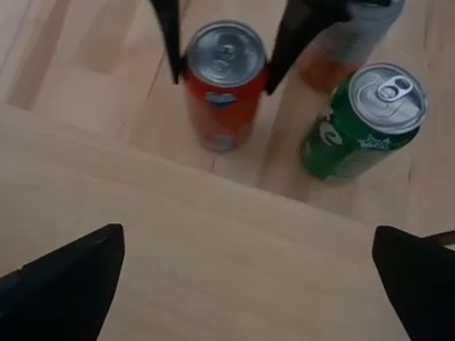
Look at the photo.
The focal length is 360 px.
**For this image, determine the depth of the green can at <366, 127>. [meters] Reply in plain English.**
About 0.241 m.

**Should the end effector go left or right so it's aligned with the green can at <366, 127>? Reply in plain English.**
right

**from the fingertips, is the red can at <225, 71> under 0.11 m away
Write 1 for yes and 0 for no.**
0

